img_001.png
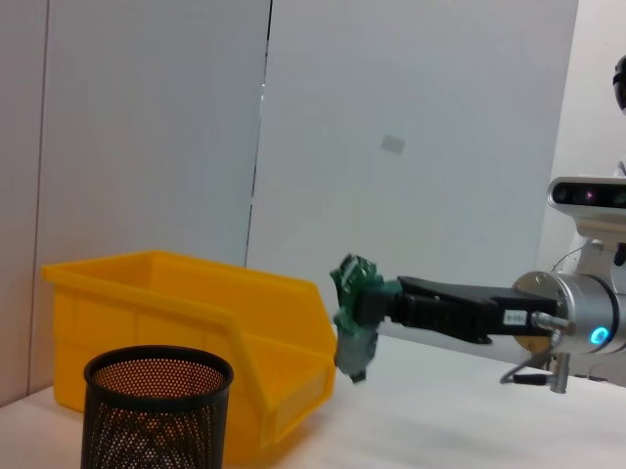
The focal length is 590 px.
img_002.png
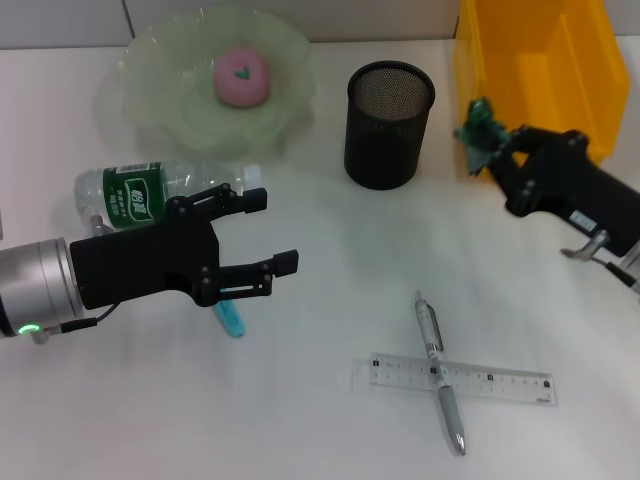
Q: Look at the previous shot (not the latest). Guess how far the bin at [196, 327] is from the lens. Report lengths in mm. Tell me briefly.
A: Looks like 432 millimeters.
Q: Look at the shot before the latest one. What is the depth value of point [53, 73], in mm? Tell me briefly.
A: Maybe 501 millimeters.
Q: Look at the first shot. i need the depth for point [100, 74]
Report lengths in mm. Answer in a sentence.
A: Its depth is about 552 millimeters.
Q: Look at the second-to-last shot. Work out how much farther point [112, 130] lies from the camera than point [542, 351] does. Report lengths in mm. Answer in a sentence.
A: My estimate is 154 millimeters.
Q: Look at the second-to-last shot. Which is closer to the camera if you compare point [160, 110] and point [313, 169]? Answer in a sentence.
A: Point [160, 110] is closer.
